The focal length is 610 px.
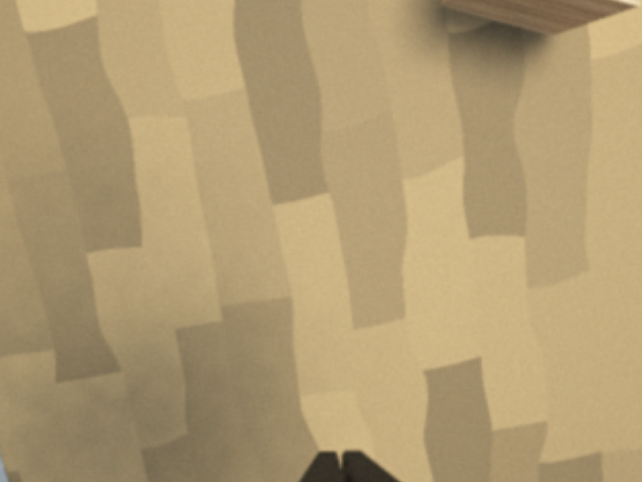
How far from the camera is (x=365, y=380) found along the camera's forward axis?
0.986 feet

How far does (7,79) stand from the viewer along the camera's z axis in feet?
0.87

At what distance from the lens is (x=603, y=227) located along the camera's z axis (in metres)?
0.30

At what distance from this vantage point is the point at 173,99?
27.1 centimetres

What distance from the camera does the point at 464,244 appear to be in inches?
11.52

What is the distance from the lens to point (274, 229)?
28.4 cm

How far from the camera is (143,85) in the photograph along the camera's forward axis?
269 mm

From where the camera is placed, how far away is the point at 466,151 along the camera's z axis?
28.5 cm

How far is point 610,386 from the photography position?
0.31 metres
